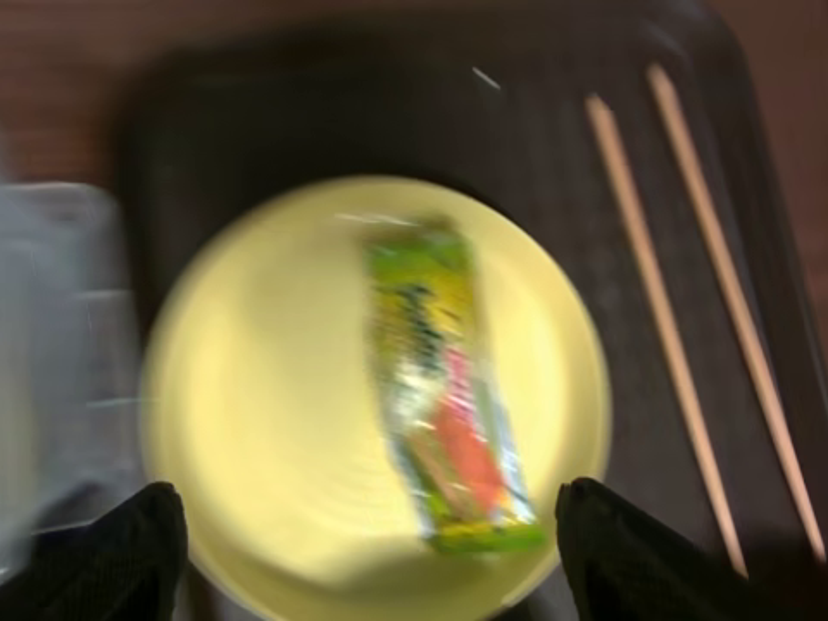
(1) If the plate located at [264, 439] were pushed directly toward the centre of the photo, which way would it move in the image, right or left?
Solution: Right.
(2) If the robot was trying to centre the plate located at [264, 439], did its aim overshoot to the right?
Solution: Yes.
